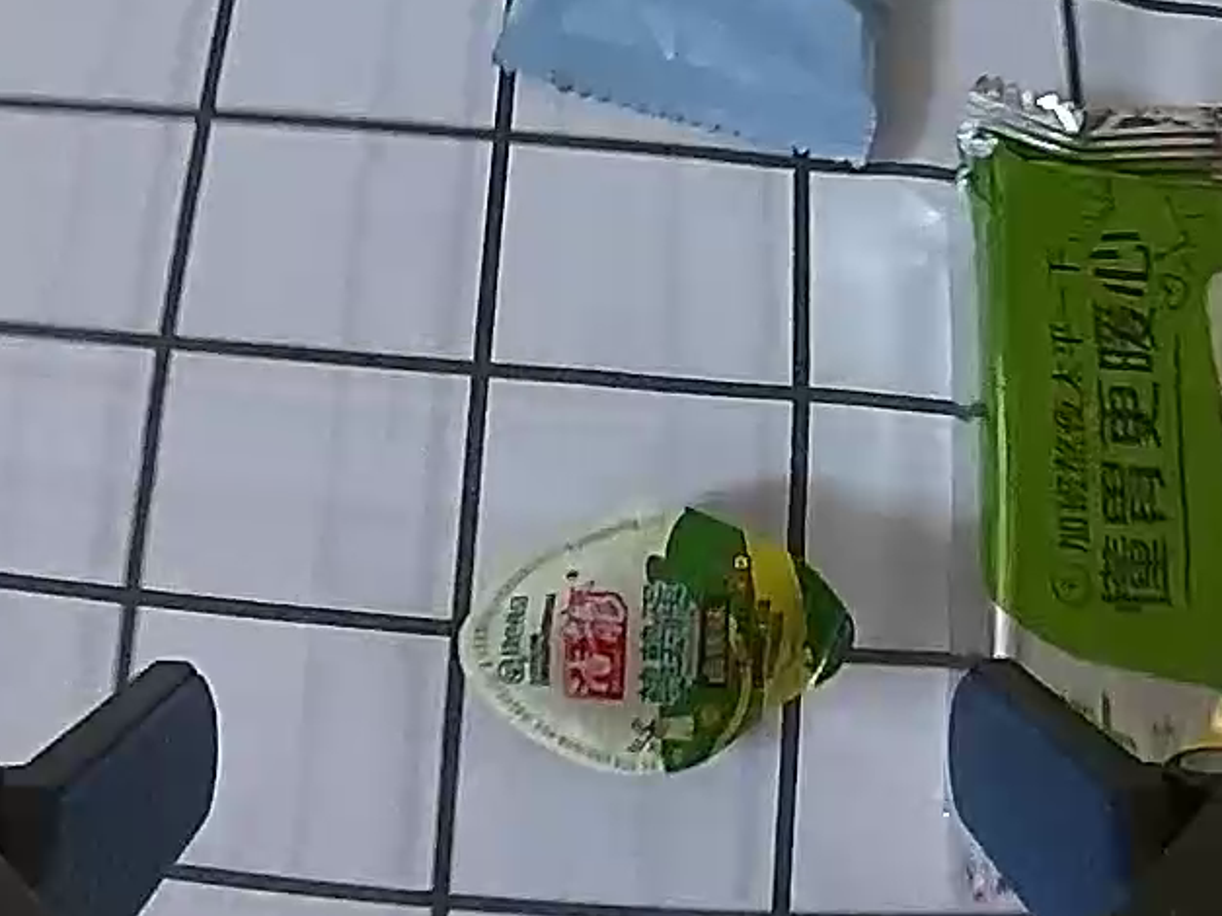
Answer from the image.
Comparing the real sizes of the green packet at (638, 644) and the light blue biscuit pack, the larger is the light blue biscuit pack.
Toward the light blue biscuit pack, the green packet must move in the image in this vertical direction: up.
